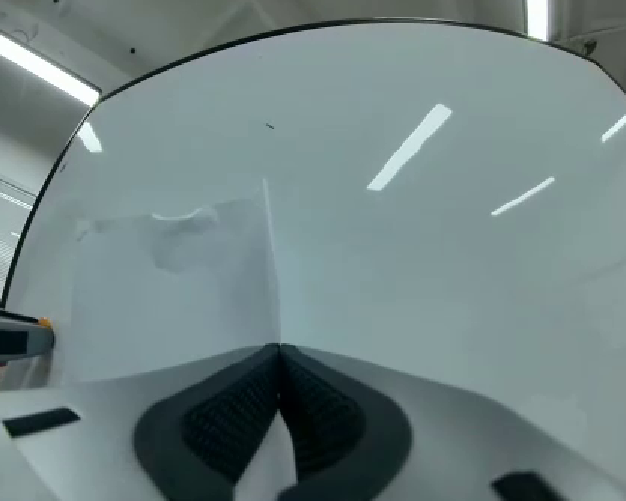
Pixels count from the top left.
[request] What distance is there between the surface at (x=273, y=44) and the surface at (x=208, y=74)? Tell me briefly.
[reply] From the surface at (x=273, y=44) to the surface at (x=208, y=74) it is 114 mm.
[request] distance camera the surface at (x=461, y=176)
Tell me briefly.
[reply] From the lens, the surface at (x=461, y=176) is about 147 mm away.
[request] How much distance separates the camera from the surface at (x=312, y=68)? Tell me briefly.
[reply] The z-distance from the camera to the surface at (x=312, y=68) is 224 mm.
[request] camera to the surface at (x=288, y=109) distance pls
Tell me briefly.
[reply] The surface at (x=288, y=109) appears at a camera distance of 196 mm.
[request] The surface at (x=376, y=339) closer than 49 mm to the lens?
[reply] no
[request] The surface at (x=440, y=310) nearer to the lens than the surface at (x=273, y=44)?
[reply] yes
[request] Is the separation between the surface at (x=208, y=74) and the camera under 600 mm?
[reply] yes
